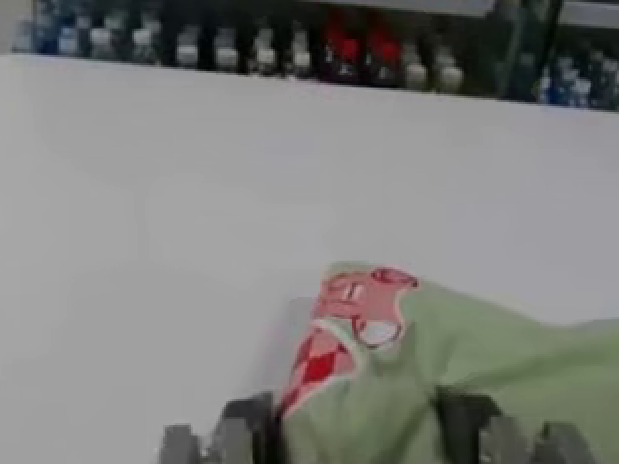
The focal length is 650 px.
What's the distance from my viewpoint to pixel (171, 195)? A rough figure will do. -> 36 centimetres
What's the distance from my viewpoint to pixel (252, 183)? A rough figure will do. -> 38 centimetres
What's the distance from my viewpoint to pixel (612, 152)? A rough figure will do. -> 47 centimetres
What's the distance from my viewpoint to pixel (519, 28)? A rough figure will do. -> 112 centimetres
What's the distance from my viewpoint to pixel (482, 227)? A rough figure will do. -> 36 centimetres
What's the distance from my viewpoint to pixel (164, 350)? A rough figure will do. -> 26 centimetres
